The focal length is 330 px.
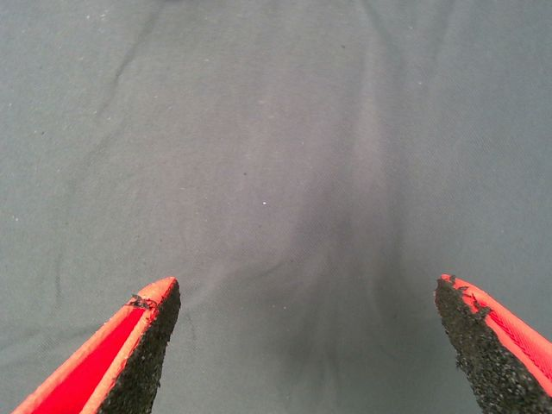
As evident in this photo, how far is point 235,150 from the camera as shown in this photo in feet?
0.66

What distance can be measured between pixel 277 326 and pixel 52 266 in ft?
0.45

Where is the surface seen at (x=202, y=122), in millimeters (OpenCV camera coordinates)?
(-47, -48, 199)

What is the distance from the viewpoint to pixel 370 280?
0.705ft

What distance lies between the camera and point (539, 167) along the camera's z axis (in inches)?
9.12

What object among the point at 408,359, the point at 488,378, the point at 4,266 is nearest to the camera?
the point at 488,378

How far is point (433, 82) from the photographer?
0.22m

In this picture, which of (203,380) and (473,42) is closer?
(203,380)

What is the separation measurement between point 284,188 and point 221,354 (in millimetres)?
109

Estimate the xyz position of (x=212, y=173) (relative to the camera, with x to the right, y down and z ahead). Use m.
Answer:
(-0.042, -0.017, 0.201)

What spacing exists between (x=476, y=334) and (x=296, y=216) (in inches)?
5.37

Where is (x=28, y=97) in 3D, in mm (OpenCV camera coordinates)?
(-144, -59, 187)

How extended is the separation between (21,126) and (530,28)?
1.122ft

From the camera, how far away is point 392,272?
217 millimetres

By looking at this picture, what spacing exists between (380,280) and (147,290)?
0.547ft

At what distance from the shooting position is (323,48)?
208 mm

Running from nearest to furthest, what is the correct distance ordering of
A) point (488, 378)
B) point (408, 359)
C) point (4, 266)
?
point (488, 378) < point (4, 266) < point (408, 359)

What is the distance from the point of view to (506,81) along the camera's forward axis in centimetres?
23.1

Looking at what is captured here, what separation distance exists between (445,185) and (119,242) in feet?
0.69

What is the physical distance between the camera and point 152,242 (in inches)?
7.77

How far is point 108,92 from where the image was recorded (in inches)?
7.59

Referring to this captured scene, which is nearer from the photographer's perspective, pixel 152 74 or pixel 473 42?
pixel 152 74

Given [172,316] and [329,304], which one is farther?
[329,304]
